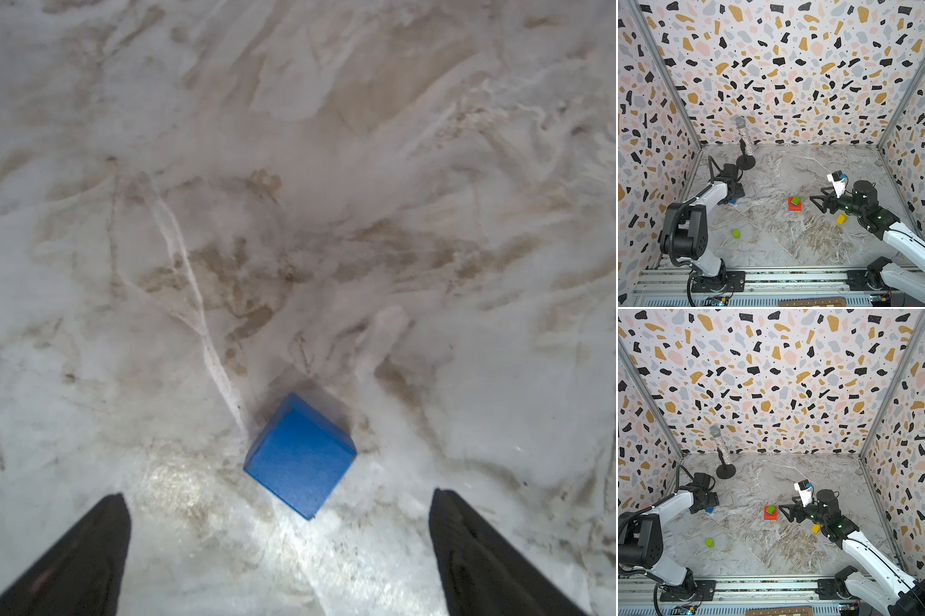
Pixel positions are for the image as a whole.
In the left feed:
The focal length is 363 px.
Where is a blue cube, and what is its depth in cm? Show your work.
Position in the image: (300, 455)
Opposite edges: (263, 429), (339, 482)
Apparent span = sqrt((339 - 263)^2 + (482 - 429)^2) = 93 px
Real span: about 3.2 cm
Distance = focal length * real span / apparent span = 363 * 3.2 / 93 = 12.5 cm
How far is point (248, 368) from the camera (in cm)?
14.3
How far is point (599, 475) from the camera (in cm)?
13.9
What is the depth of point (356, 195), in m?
0.138
